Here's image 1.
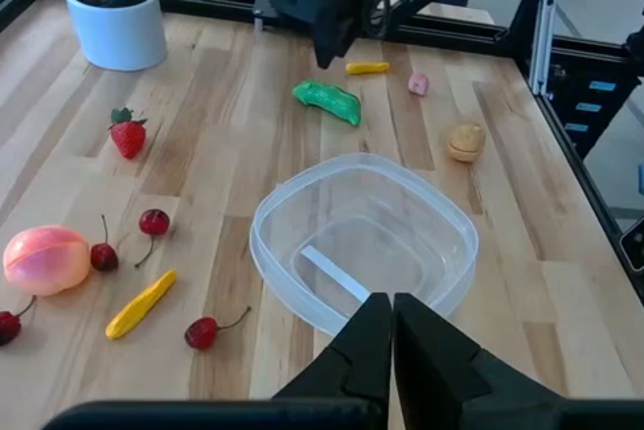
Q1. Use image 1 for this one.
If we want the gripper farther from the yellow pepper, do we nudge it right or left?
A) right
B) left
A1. A) right

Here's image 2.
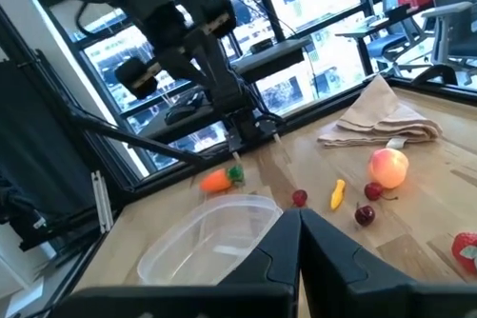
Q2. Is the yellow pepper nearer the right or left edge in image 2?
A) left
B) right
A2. B) right

